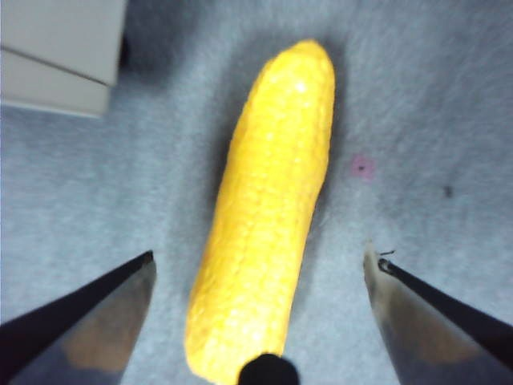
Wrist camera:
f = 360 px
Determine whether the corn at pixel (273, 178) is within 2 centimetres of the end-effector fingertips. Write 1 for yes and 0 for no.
0
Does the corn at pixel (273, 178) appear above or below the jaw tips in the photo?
above
